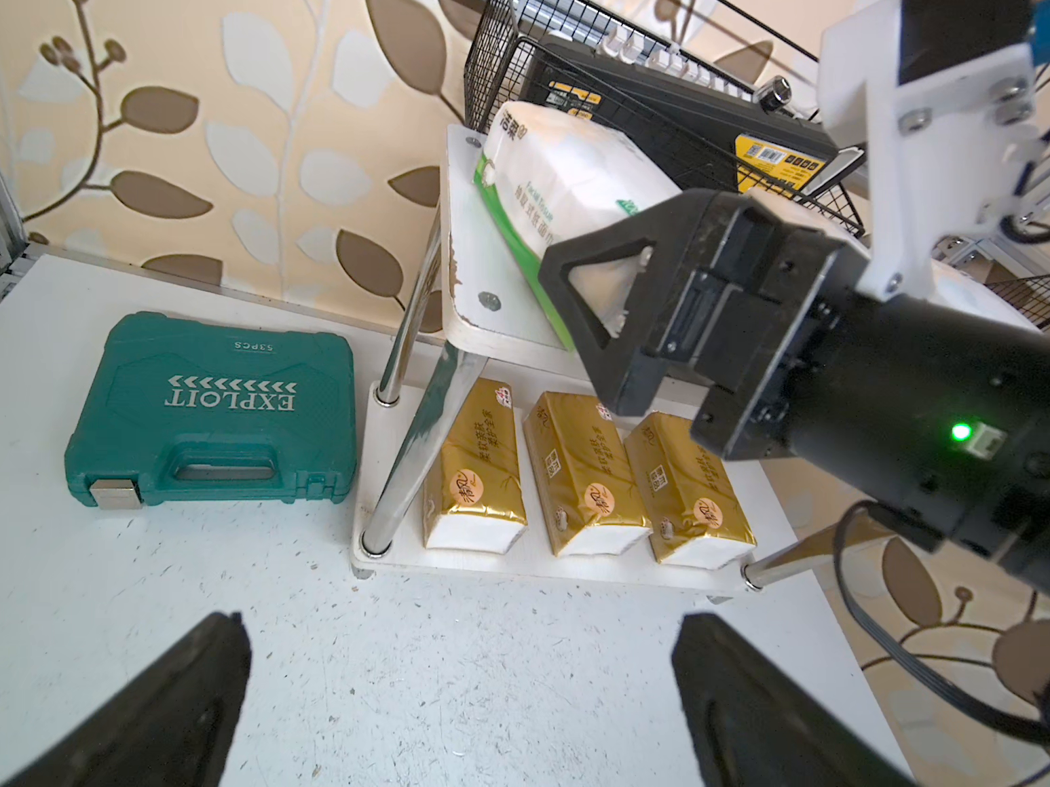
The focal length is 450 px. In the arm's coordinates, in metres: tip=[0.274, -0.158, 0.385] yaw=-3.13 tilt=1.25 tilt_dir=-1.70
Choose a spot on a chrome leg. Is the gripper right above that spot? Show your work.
Chrome leg: at (459, 370)
Going straight down, the gripper lands at: (281, 780)
Gap right in the image: about 0.023 m
Gap up in the image: about 0.137 m
Image right, in the arm's axes = (cos(yaw), sin(yaw)) = (cos(-3.13), sin(-3.13)) = (-1.000, -0.012)
Image up, in the arm's axes = (-sin(yaw), cos(yaw)) = (0.012, -1.000)
Move = gap right * image right + gap up * image up = 0.023 * (-1.000, -0.012) + 0.137 * (0.012, -1.000) = (-0.021, -0.137) m
Target = tip + move = (0.274, -0.158) + (-0.021, -0.137) = (0.253, -0.295) m
Distance to move = sqrt((-0.021)^2 + (-0.137)^2) = 0.139 m
Lined up (within 0.02 m)? 0.139 >= 0.02, so no
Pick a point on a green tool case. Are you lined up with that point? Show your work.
Green tool case: at (218, 412)
Going straight down, the gripper lands at: (281, 780)
Gap right in the image: about -0.132 m
Gap up in the image: about 0.257 m
Image right, in the arm's axes = (cos(yaw), sin(yaw)) = (cos(-3.13), sin(-3.13)) = (-1.000, -0.012)
Image up, in the arm's axes = (-sin(yaw), cos(yaw)) = (0.012, -1.000)
Move = gap right * image right + gap up * image up = -0.132 * (-1.000, -0.012) + 0.257 * (0.012, -1.000) = (0.135, -0.255) m
Target = tip + move = (0.274, -0.158) + (0.135, -0.255) = (0.409, -0.413) m
Distance to move = sqrt(0.135^2 + (-0.255)^2) = 0.289 m
Lined up (within 0.02 m)? 0.289 >= 0.02, so no
